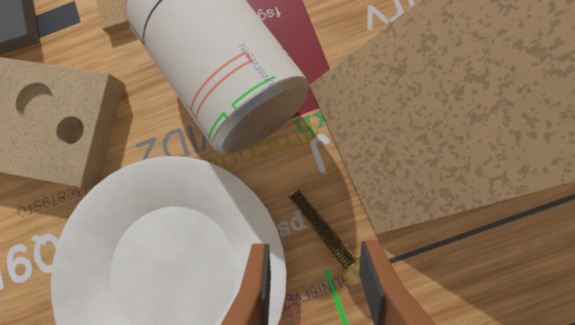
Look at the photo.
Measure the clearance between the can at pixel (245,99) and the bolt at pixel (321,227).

4 cm.

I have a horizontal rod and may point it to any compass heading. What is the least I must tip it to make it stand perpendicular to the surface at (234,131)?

1 deg.

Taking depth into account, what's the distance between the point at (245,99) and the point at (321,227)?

10 cm.

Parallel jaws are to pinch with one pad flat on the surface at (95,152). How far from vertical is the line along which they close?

90 deg.

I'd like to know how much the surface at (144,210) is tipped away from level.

25 deg.

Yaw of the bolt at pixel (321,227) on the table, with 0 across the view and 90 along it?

52 deg.

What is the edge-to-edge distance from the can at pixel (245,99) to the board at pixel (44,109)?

4 cm.

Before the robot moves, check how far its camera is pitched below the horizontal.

82 deg.

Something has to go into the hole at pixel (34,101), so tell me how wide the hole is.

3 cm.

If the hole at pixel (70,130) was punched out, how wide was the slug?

2 cm.

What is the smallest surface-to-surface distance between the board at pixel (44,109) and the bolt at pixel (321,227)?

15 cm.

